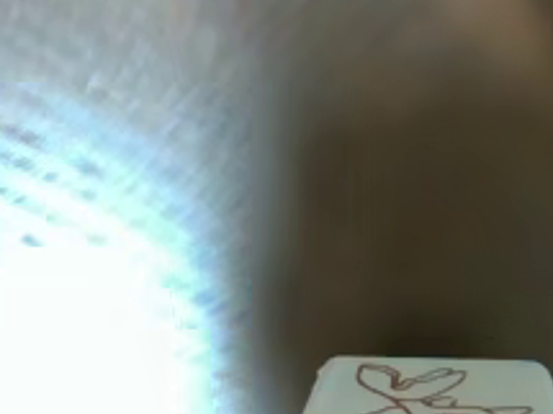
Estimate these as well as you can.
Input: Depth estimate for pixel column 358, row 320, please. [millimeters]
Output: It's 117 millimeters away.
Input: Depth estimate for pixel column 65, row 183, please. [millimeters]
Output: It's 116 millimeters away.
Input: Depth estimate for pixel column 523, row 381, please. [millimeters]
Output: It's 98 millimeters away.
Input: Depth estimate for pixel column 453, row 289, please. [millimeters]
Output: It's 115 millimeters away.
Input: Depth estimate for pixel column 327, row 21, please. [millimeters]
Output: It's 110 millimeters away.
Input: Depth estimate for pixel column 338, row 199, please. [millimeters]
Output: It's 114 millimeters away.
